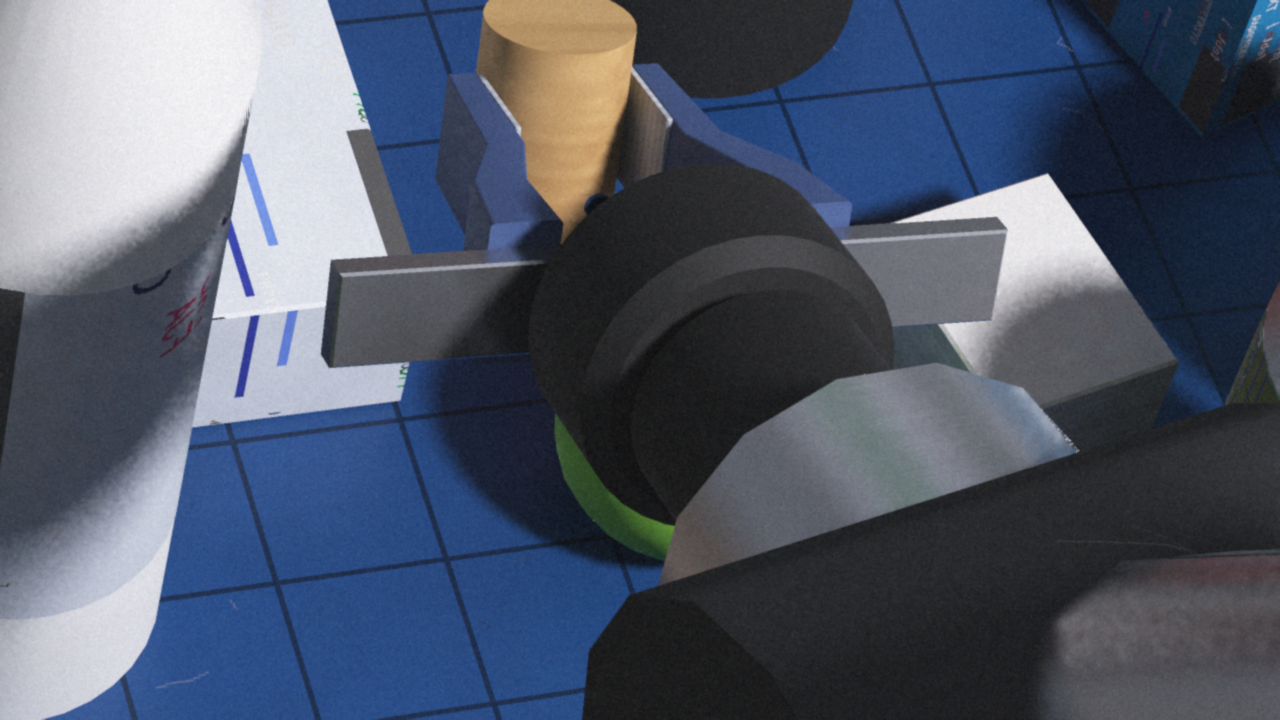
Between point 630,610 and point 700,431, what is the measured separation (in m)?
0.090

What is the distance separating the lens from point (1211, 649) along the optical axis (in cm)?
73.4

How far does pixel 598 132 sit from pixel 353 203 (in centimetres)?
21.6

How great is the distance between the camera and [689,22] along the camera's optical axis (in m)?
1.263

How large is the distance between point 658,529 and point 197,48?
0.705 feet

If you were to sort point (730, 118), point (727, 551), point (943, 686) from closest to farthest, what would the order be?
point (943, 686), point (727, 551), point (730, 118)

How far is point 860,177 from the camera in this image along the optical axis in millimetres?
1279

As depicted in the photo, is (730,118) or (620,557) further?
(730,118)

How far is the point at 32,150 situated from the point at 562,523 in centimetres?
24.1

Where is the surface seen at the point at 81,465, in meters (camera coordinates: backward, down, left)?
(-1.069, 0.021, 0.113)

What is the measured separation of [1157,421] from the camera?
4.096ft

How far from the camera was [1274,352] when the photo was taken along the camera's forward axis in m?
1.125

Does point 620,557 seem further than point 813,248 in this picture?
Yes

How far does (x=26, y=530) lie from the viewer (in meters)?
1.083

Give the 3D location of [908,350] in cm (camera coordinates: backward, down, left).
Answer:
(-123.3, -0.2, -6.3)

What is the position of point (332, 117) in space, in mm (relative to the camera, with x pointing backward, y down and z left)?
(-1206, -55, 70)

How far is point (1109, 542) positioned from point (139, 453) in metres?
0.343

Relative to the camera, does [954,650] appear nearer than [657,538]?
Yes

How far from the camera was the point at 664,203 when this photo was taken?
2.991ft

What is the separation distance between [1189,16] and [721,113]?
11.7 cm

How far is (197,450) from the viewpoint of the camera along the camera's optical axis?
1193 millimetres

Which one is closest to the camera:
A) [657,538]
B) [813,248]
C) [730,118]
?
[813,248]

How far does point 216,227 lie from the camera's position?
103.9 centimetres
